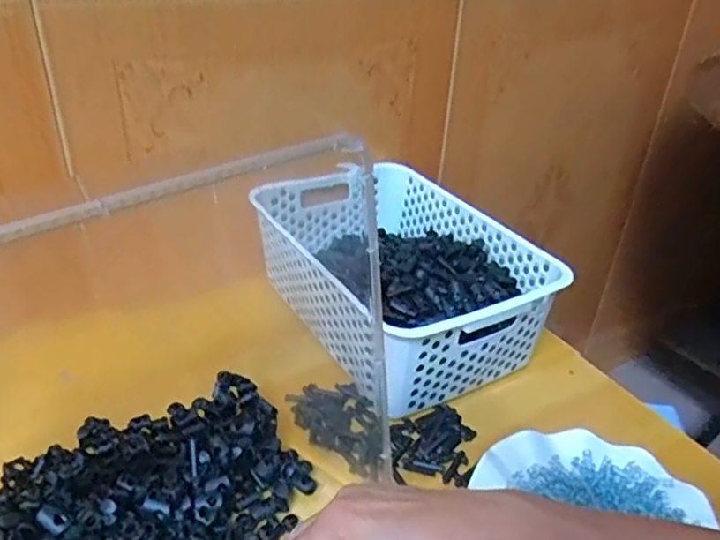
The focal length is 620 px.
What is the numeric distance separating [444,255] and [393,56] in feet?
0.761

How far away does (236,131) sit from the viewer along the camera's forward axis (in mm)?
653

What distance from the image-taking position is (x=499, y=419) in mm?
584

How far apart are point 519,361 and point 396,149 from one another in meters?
0.314

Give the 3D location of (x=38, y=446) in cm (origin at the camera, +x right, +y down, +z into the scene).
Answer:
(-26.7, 14.7, 51.5)

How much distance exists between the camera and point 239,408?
0.492 meters

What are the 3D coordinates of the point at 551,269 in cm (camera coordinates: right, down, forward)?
(18.2, 0.0, 59.1)

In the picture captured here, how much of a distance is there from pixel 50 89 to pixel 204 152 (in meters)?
0.154

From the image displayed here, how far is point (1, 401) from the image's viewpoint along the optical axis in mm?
539

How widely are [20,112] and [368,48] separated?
0.344 m

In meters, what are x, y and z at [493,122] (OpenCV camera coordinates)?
(0.202, -0.223, 0.936)

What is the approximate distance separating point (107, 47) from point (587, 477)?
0.548 m

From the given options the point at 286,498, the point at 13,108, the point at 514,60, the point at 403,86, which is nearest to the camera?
the point at 286,498

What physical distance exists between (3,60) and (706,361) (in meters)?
1.392

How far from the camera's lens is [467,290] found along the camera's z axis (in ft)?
1.956

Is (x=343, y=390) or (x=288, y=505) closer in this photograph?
(x=288, y=505)

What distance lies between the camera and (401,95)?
733mm

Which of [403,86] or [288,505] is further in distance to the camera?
[403,86]

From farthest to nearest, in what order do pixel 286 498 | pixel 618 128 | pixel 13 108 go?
1. pixel 618 128
2. pixel 13 108
3. pixel 286 498

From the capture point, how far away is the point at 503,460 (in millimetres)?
500

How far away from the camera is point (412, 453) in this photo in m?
0.526

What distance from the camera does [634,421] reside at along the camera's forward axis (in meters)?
0.580

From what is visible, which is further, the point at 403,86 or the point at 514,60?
the point at 514,60
